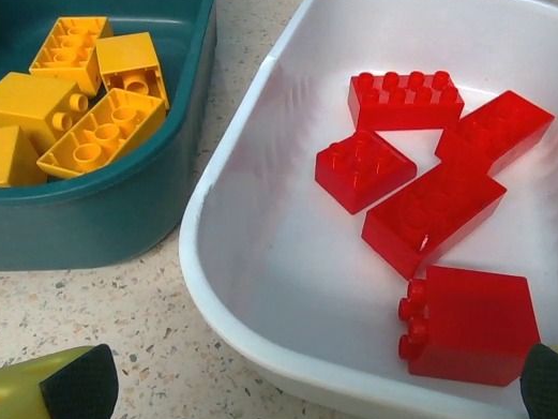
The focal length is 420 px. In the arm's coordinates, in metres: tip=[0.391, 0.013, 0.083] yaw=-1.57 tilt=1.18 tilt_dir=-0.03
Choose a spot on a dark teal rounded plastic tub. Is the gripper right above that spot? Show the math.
Dark teal rounded plastic tub: pixel (94, 219)
Going straight down, the gripper lands at: (316, 380)
Offset right in the picture ≈ -0.079 m
Offset up in the picture ≈ 0.064 m
Picture right, in the arm's axes = (cos(yaw), sin(yaw)) = (cos(-1.57), sin(-1.57)) = (0.001, -1.000)
Picture up, in the arm's axes = (-sin(yaw), cos(yaw)) = (1.000, 0.001)
Move = offset right × picture right + offset up × picture up = -0.079 × (0.001, -1.000) + 0.064 × (1.000, 0.001) = (0.064, 0.079) m
New position = tip + move = (0.391, 0.013) + (0.064, 0.079) = (0.455, 0.092) m
Distance to move = √(0.064² + 0.079²) = 0.102 m
Lined up (within 0.02 m)? 0.102 ≥ 0.02, so no
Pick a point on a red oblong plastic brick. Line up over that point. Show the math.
Red oblong plastic brick: pixel (361, 167)
Going straight down, the gripper lands at: (316, 380)
Offset right in the picture ≈ 0.026 m
Offset up in the picture ≈ 0.118 m
Picture right, in the arm's axes = (cos(yaw), sin(yaw)) = (cos(-1.57), sin(-1.57)) = (0.001, -1.000)
Picture up, in the arm's axes = (-sin(yaw), cos(yaw)) = (1.000, 0.001)
Move = offset right × picture right + offset up × picture up = 0.026 × (0.001, -1.000) + 0.118 × (1.000, 0.001) = (0.118, -0.026) m
New position = tip + move = (0.391, 0.013) + (0.118, -0.026) = (0.509, -0.013) m
Distance to move = √(0.118² + (-0.026)²) = 0.121 m
Lined up to begin with (within 0.02 m)? 0.121 ≥ 0.02, so no
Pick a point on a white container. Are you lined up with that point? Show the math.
White container: pixel (283, 274)
Going straight down, the gripper lands at: (316, 380)
Offset right in the picture ≈ -0.010 m
Offset up in the picture ≈ 0.069 m
Picture right, in the arm's axes = (cos(yaw), sin(yaw)) = (cos(-1.57), sin(-1.57)) = (0.001, -1.000)
Picture up, in the arm's axes = (-sin(yaw), cos(yaw)) = (1.000, 0.001)
Move = offset right × picture right + offset up × picture up = -0.010 × (0.001, -1.000) + 0.069 × (1.000, 0.001) = (0.069, 0.010) m
New position = tip + move = (0.391, 0.013) + (0.069, 0.010) = (0.460, 0.023) m
Distance to move = √(0.069² + 0.010²) = 0.070 m
Lined up (within 0.02 m)? 0.070 ≥ 0.02, so no
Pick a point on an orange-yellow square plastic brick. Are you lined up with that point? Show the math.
Orange-yellow square plastic brick: pixel (125, 117)
Going straight down, the gripper lands at: (316, 380)
Offset right in the picture ≈ -0.101 m
Offset up in the picture ≈ 0.156 m
Picture right, in the arm's axes = (cos(yaw), sin(yaw)) = (cos(-1.57), sin(-1.57)) = (0.001, -1.000)
Picture up, in the arm's axes = (-sin(yaw), cos(yaw)) = (1.000, 0.001)
Move = offset right × picture right + offset up × picture up = -0.101 × (0.001, -1.000) + 0.156 × (1.000, 0.001) = (0.156, 0.101) m
New position = tip + move = (0.391, 0.013) + (0.156, 0.101) = (0.547, 0.114) m
Distance to move = √(0.156² + 0.101²) = 0.186 m
Lined up (within 0.02 m)? 0.186 ≥ 0.02, so no
